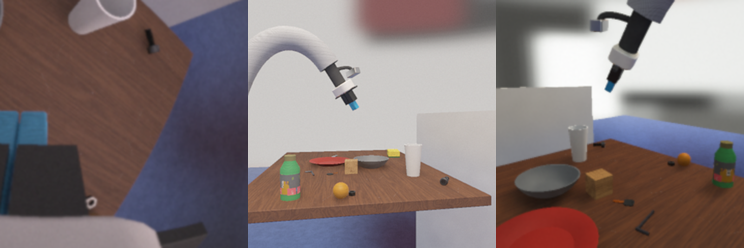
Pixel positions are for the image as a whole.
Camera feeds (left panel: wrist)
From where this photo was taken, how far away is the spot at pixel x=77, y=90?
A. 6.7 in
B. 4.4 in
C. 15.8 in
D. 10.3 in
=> C.
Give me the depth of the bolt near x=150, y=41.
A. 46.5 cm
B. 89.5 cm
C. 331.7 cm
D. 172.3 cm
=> A.
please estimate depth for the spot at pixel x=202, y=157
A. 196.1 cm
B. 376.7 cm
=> A.
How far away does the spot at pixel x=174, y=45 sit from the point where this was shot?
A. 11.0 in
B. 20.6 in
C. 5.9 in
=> B.
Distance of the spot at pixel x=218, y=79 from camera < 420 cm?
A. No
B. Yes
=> B.
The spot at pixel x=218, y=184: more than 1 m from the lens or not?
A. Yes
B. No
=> A.
